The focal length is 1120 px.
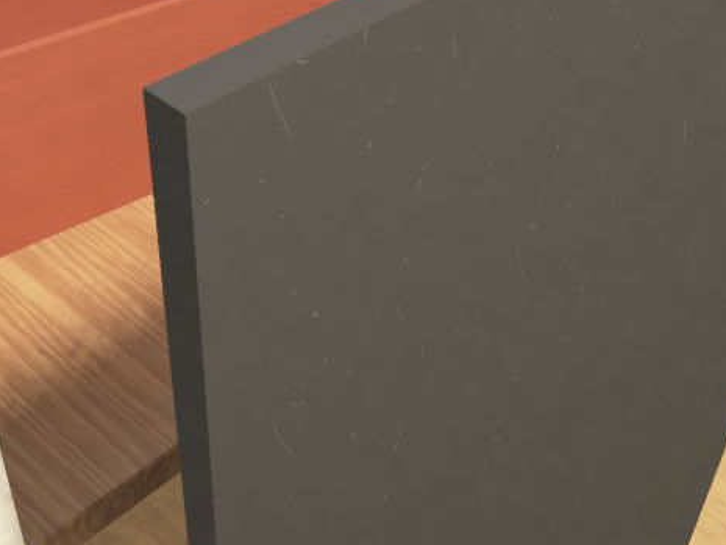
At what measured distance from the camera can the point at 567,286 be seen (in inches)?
25.38

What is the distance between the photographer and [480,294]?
1.831 feet

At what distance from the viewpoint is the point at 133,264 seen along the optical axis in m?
0.895

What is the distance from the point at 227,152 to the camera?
0.359m

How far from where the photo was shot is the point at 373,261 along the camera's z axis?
0.463 metres

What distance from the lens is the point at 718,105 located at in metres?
0.690

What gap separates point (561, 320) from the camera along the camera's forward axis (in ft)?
2.182

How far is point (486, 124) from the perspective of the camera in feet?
1.562

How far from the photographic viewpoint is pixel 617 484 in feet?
3.192
